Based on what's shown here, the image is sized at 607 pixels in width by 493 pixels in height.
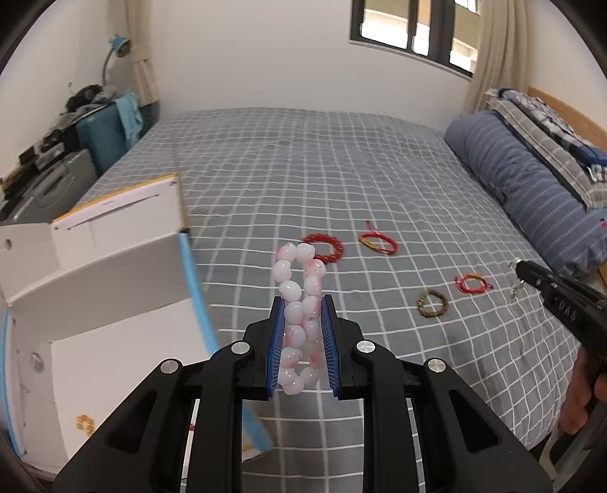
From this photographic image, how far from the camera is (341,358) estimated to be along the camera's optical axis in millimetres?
72

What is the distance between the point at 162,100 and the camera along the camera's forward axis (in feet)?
2.91

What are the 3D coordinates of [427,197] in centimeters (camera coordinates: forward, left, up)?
(59.8, -36.6, 15.1)

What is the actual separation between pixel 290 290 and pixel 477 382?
1.085 ft

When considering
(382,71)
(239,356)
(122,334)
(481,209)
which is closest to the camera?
(239,356)

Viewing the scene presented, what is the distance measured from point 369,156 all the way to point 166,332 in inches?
31.19

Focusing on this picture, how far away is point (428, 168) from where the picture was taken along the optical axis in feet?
2.46

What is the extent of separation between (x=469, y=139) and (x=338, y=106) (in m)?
0.64

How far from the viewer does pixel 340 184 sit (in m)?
0.60

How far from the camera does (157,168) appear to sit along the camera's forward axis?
2.108 feet

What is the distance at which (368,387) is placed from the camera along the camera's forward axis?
6.0 cm

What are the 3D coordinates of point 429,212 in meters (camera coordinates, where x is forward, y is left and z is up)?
(0.537, -0.331, 0.095)

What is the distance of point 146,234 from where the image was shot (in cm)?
39.7

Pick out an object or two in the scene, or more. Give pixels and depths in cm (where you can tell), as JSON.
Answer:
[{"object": "red-and-yellow cord bracelet", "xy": [378, 242]}, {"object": "rolled blue striped duvet", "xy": [531, 189]}, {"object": "brown bead bracelet", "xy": [433, 308]}, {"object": "grey checked bed", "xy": [303, 182], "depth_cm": 59.2}, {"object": "pink-and-white bead bracelet", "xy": [294, 288]}, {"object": "red bead bracelet", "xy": [323, 247]}]

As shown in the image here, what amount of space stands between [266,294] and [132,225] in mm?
320

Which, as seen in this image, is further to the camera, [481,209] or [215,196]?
[481,209]

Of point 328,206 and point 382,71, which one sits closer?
point 328,206

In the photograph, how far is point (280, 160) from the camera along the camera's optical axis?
0.69m
